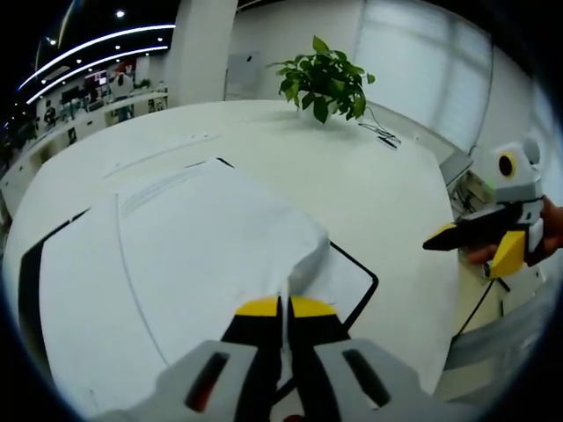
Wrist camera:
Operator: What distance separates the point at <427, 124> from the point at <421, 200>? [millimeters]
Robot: 1944 mm
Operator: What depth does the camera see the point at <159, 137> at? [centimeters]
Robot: 38.6 cm
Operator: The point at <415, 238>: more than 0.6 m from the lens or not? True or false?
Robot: false
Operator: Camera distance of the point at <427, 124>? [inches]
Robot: 56.7 in
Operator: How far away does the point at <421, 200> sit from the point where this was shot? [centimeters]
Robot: 34.6 cm
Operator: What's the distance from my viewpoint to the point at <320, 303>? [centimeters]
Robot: 9.5 cm
